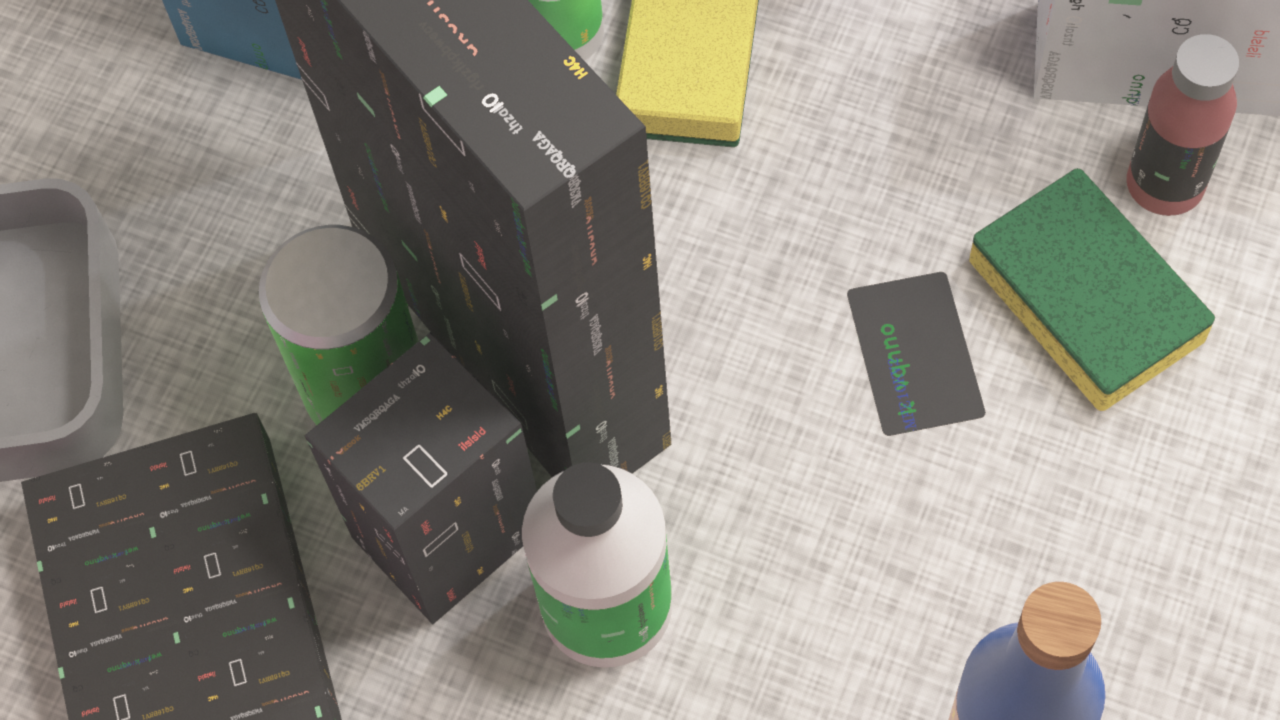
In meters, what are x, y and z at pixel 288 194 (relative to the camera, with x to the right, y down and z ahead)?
(-0.192, -0.090, 1.198)

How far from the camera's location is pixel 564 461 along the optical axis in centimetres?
106.5

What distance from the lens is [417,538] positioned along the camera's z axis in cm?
99.5

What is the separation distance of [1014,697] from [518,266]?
26.5 cm

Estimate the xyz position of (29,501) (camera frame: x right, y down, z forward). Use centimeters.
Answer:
(-30.3, 7.0, 108.9)

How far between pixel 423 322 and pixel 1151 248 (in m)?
0.380

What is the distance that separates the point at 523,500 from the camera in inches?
41.69

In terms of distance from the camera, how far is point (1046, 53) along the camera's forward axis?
3.810ft

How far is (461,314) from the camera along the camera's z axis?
105.6 centimetres

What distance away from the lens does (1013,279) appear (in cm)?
112.5

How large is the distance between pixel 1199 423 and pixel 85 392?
0.576 m

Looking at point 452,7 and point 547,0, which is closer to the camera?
point 452,7

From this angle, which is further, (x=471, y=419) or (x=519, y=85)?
(x=471, y=419)

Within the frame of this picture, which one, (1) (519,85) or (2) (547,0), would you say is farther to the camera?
(2) (547,0)

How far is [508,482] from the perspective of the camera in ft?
3.374

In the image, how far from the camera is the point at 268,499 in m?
1.084

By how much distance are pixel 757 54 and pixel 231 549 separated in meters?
0.402
